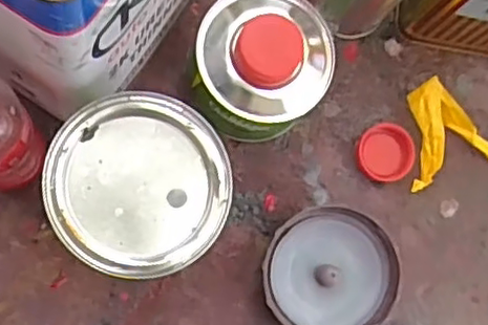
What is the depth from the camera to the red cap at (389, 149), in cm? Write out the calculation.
Edges: (385, 122), (385, 183)
Real span across the view ≈ 5.0 cm
Span in pixels = 183 - 122 = 61 px
Focal length ≈ 670 px
Depth = focal length × real span / span in pixels = 670 × 5.0 / 61 = 54.9 cm
